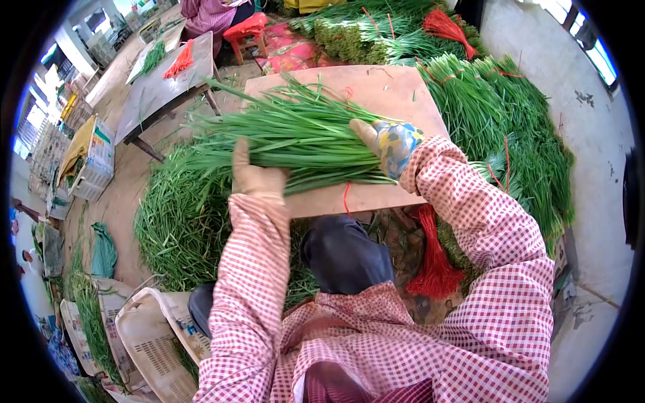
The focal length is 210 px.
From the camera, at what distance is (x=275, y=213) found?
311mm

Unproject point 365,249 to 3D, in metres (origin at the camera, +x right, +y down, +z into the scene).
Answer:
(0.079, 0.102, 0.386)

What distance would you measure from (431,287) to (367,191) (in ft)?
1.782

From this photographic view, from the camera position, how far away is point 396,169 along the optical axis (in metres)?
0.284

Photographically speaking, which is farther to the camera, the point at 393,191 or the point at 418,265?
the point at 418,265

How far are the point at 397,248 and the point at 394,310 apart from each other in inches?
18.93

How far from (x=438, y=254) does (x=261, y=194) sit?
72.3 centimetres

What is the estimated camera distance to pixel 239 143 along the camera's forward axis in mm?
312

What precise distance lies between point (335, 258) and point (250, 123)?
29.1cm

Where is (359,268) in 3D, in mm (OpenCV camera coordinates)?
(67, 135, 370)

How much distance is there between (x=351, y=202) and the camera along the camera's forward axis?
457 millimetres

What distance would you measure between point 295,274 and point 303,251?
34.5cm

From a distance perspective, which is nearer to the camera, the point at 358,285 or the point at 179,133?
the point at 358,285

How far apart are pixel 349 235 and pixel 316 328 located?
18.8cm

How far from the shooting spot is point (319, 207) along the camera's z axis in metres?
0.453

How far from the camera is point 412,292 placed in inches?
28.31

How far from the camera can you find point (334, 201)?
1.499 ft

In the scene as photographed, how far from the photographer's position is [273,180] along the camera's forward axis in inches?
13.36

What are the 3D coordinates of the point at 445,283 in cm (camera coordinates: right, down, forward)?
(47.7, 34.0, 66.0)

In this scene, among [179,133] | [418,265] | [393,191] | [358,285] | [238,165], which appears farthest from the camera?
[179,133]

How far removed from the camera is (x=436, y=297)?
2.222 ft

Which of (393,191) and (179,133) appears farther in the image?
(179,133)

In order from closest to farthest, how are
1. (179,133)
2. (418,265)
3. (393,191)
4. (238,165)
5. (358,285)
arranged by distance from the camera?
1. (238,165)
2. (358,285)
3. (393,191)
4. (418,265)
5. (179,133)
